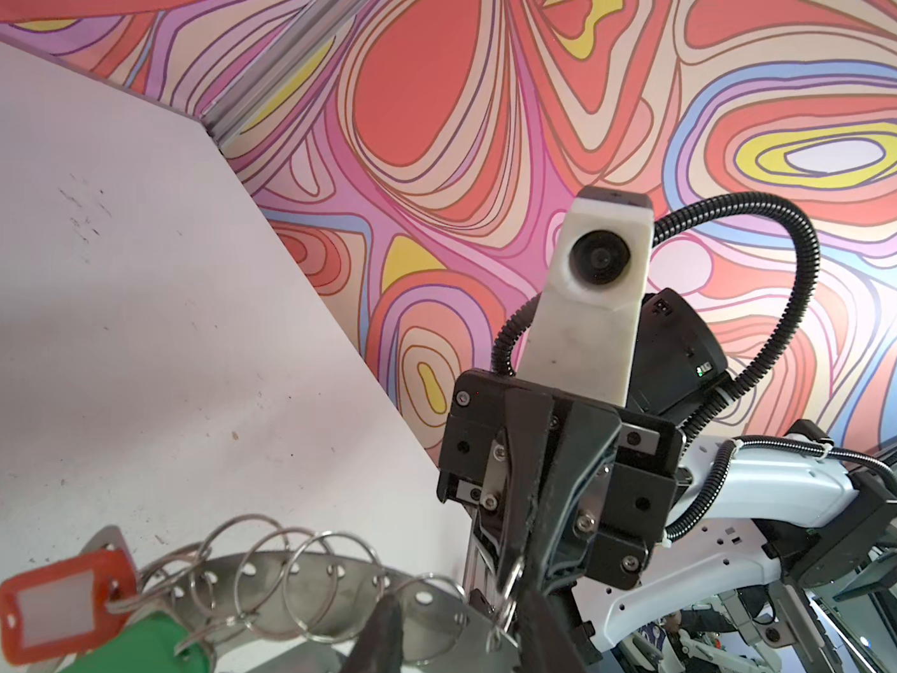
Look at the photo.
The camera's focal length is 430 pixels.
**How distant is the red-orange tag from the gripper fingertips? Reply in plain English.**
From the fingertips, the distance to the red-orange tag comes to 10.3 centimeters.

